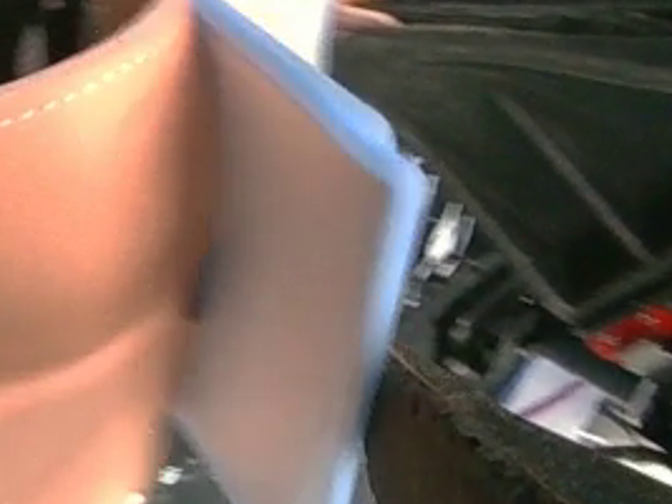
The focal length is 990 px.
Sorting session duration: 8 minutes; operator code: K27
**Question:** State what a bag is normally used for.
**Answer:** Carrying and storing belongings

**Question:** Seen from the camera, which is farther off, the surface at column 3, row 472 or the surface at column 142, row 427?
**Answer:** The more distant is the surface at column 142, row 427.

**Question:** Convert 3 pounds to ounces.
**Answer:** Three pounds is equal to 48 ounces.

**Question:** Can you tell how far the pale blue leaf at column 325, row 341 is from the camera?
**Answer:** About 13.7 cm from the camera.

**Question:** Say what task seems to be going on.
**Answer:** Possibly handling items in or near a bag

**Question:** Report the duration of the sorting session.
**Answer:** 8 minutes

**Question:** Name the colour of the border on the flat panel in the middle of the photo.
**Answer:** Light blue

